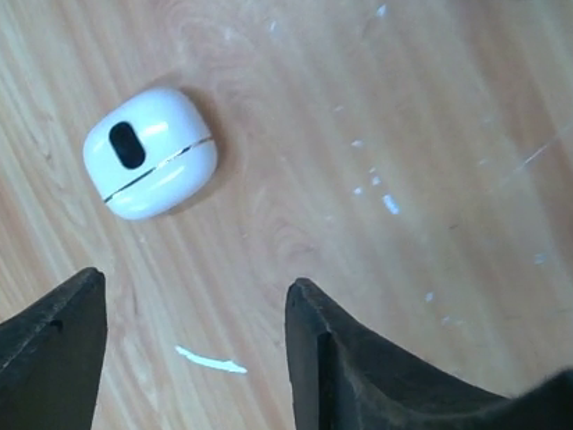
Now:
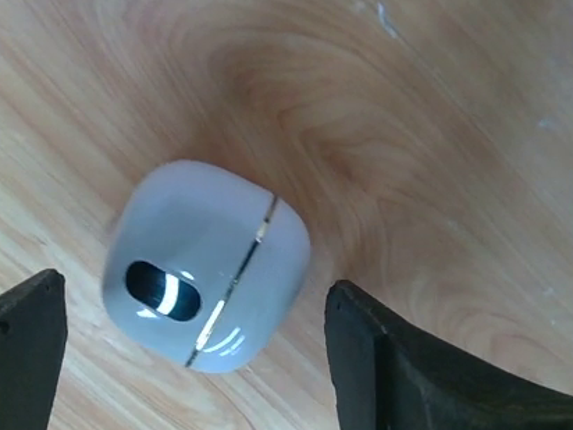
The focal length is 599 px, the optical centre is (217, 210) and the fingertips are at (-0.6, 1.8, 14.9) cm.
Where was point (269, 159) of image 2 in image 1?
[199, 99]
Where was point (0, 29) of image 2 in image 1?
out of view
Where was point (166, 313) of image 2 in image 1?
[120, 158]
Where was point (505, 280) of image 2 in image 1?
[307, 206]
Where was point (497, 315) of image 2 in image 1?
[299, 229]
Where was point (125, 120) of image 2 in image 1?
[129, 53]
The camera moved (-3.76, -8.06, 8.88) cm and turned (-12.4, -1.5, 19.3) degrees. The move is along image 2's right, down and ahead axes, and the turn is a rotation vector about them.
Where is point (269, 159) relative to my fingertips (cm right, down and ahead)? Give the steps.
Same point in image 1: (199, 99)
Lens distortion: small
Without the rotation = (199, 99) rotated by (12.4, 1.5, -19.3) degrees = (153, -29)
Parallax in y = -29 − 159 = -188 px
Pixels from centre = -29 − 210 = -239 px
Depth = (focal length × move down − pixels from centre × move ahead) / parallax = (599 × (-8.06) − (-239) × 8.88) / (-188) = (-4827.94 − (-2122.32)) / (-188) = -2705.62 / (-188) = 14.4 cm
Right of the camera = (x − centre x) × depth / focal length = (269 − 217) × 14.4 / 599 = 1.3 cm
Down from the camera = (y − centre y) × depth / focal length = (159 − 210) × 14.4 / 599 = -1.2 cm
From the fingertips = (right, down, depth) − fingertips = (1.3, -1.2, 14.4) − (-0.6, 1.8, 14.9) = (1.9, -3.0, -0.5) cm
Between the fingers? no
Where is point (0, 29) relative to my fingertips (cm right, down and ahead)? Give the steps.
Same point in image 1: out of view, so can't triangulate
Estimated depth ≈ 13.9 cm
Right of the camera = (x − centre x) × depth / focal length = (0 − 217) × 13.9 / 599 = -5.0 cm
Down from the camera = (y − centre y) × depth / focal length = (29 − 210) × 13.9 / 599 = -4.2 cm
From the fingertips = (right, down, depth) − fingertips = (-5.0, -4.2, 13.9) − (-0.6, 1.8, 14.9) = (-4.4, -6.0, -1.0) cm
Between the fingers? no
